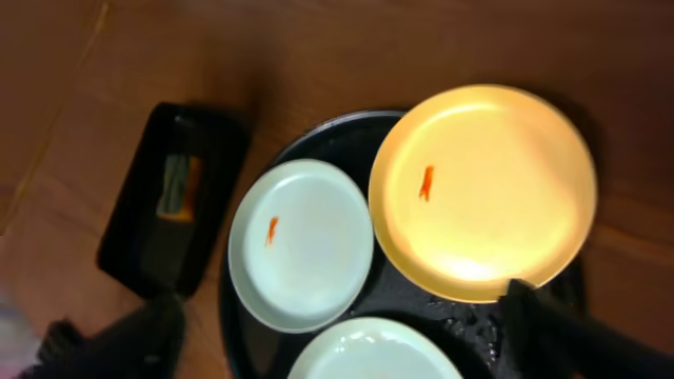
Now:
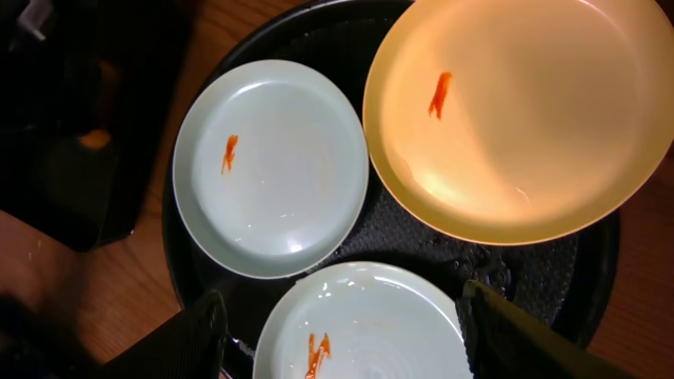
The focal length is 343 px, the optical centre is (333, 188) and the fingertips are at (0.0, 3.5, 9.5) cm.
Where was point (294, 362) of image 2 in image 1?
out of view
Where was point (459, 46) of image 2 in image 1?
[438, 147]
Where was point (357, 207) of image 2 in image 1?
[365, 272]
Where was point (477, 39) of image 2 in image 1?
[450, 141]
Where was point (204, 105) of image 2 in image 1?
[255, 194]
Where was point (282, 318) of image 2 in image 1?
[306, 369]
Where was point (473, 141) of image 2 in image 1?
[454, 218]
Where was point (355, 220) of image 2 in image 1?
[363, 283]
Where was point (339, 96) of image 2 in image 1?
[353, 186]
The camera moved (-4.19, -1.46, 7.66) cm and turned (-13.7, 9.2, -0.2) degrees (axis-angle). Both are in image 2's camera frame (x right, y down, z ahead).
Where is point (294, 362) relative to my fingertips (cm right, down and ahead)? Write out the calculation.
Match in image 1: out of view, so can't triangulate
Depth by eye ≈ 29.0 cm
Right of the camera ≈ -3.4 cm
Down from the camera ≈ 14.9 cm
Offset = (right, down, depth) - fingertips = (-3.4, 14.9, 29.0) - (0.0, 3.5, 9.5) = (-3.4, 11.4, 19.5) cm
Between the fingers? no
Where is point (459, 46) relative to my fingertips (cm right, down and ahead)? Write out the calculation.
Match in image 1: (438, 147)
Lens distortion: small
With the camera's turn undone = (438, 147) rotated by (13.7, -9.2, 0.2) degrees = (384, 63)
Parallax in x = 384 - 459 = -75 px
Pixels from centre = 384 - 333 = 51 px
Depth = (focal length × move right - pixels from centre × move ahead) / parallax = (343 × (-4.19) - 51 × 7.66) / (-75) = (-1437.17 - 390.66) / (-75) = -1827.83 / (-75) = 24.4 cm
Right of the camera = (x - centre x) × depth / focal length = (459 - 333) × 24.4 / 343 = 9.0 cm
Down from the camera = (y - centre y) × depth / focal length = (46 - 188) × 24.4 / 343 = -10.1 cm
Offset = (right, down, depth) - fingertips = (9.0, -10.1, 24.4) - (0.0, 3.5, 9.5) = (9.0, -13.6, 14.9) cm
Between the fingers? no
